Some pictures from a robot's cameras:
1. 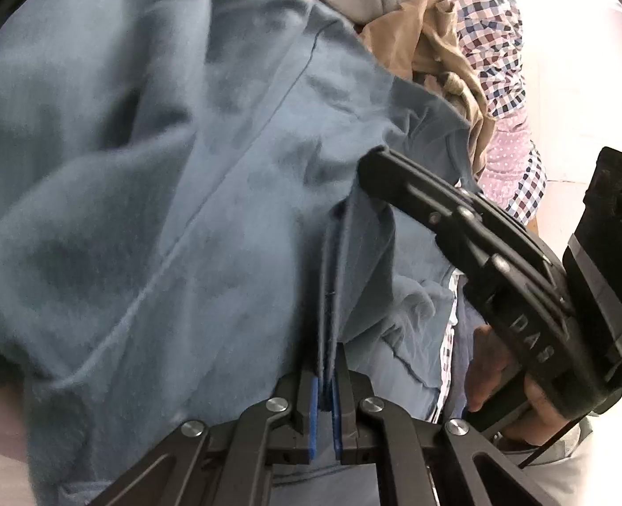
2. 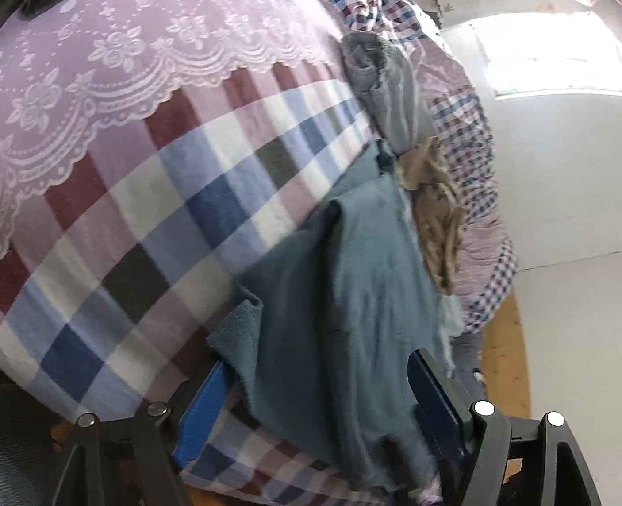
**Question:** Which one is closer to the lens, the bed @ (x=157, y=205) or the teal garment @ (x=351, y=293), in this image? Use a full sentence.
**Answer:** Between the bed @ (x=157, y=205) and the teal garment @ (x=351, y=293), the one closer to the camera is the bed.

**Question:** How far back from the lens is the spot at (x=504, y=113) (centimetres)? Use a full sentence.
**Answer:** The picture puts the spot at (x=504, y=113) at a depth of 99.9 cm.

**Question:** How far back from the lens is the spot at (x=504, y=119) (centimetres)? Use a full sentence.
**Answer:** Along the camera's viewing axis, the spot at (x=504, y=119) is 101.8 cm out.

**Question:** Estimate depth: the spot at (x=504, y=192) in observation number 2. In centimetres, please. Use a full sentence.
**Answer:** The picture puts the spot at (x=504, y=192) in observation number 2 at a depth of 125.4 cm.

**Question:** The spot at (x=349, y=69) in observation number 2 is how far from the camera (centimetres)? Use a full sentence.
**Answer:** The z-distance from the camera to the spot at (x=349, y=69) in observation number 2 is 36.5 cm.

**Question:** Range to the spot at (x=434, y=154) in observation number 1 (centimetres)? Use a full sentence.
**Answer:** Relative to the camera, the spot at (x=434, y=154) in observation number 1 sits at a depth of 25.8 cm.

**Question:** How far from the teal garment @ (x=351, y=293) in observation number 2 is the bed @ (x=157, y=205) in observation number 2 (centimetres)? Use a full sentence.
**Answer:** The teal garment @ (x=351, y=293) in observation number 2 lies at a distance from the bed @ (x=157, y=205) in observation number 2 of about 11.3 cm.

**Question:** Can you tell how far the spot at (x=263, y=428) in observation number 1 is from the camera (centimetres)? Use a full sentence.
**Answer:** The spot at (x=263, y=428) in observation number 1 appears at a camera distance of 6.3 cm.

